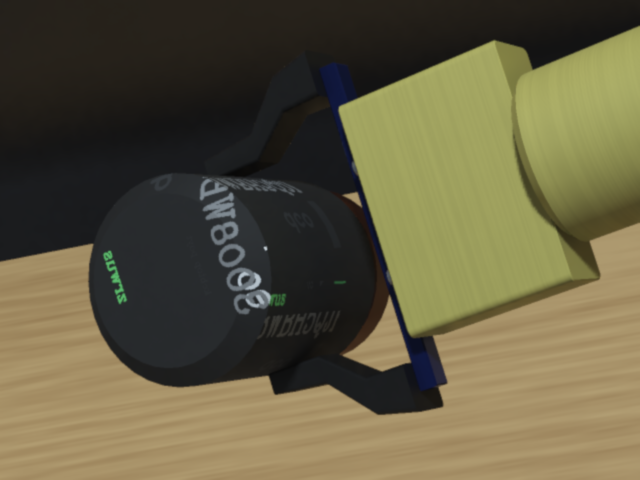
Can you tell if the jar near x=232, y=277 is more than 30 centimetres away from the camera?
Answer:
Yes
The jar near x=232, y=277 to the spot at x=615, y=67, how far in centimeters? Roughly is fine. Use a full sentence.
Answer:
The jar near x=232, y=277 and the spot at x=615, y=67 sit about 12 centimetres from each other.
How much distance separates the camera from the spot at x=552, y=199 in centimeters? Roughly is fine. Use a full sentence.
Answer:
The distance from the camera to the spot at x=552, y=199 is 49 centimetres.
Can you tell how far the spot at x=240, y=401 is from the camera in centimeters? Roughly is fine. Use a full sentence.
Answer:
The distance between the lens and the spot at x=240, y=401 is 92 centimetres.
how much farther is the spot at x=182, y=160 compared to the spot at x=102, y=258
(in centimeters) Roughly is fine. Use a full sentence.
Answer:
From the camera, the spot at x=182, y=160 is more distant than the spot at x=102, y=258 by 54 centimetres.
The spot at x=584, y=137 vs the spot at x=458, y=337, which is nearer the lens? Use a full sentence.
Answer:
In this photo, of the spot at x=584, y=137 and the spot at x=458, y=337, the one closer to the camera is the spot at x=584, y=137.
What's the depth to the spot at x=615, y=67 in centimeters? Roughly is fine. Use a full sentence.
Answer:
Along the camera's viewing axis, the spot at x=615, y=67 is 48 centimetres out.
